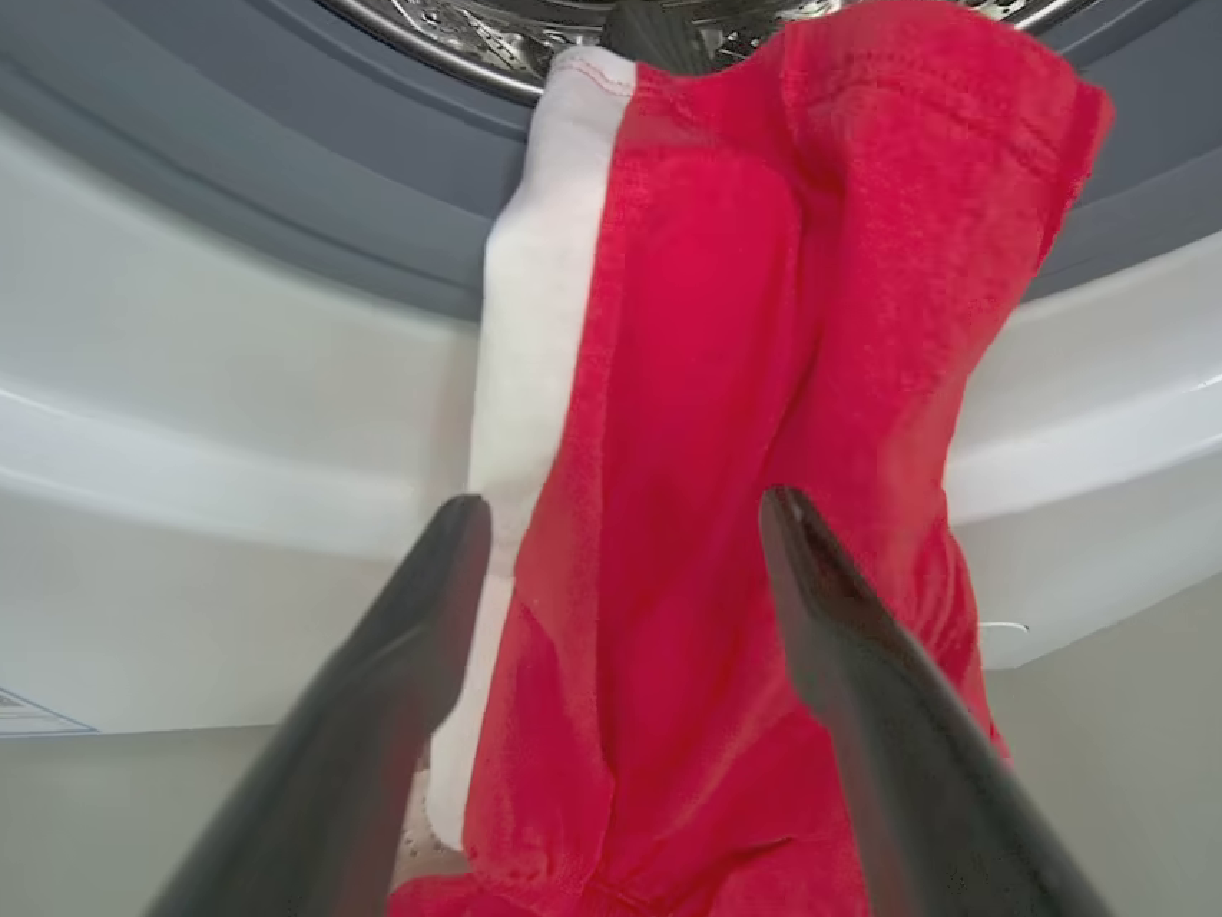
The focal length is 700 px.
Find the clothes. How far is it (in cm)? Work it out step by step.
Position in the image: (705, 360)
Endpoints: (472, 431), (946, 501)
Apparent size = √((946 - 472)² + (501 - 431)²) = 479 px
Real size ≈ 9.2 cm
Distance = focal length × real size / apparent size = 700 × 9.2 / 479 = 13.4 cm
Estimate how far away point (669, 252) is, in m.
0.13
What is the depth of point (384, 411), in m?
0.17
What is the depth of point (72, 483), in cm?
15.0
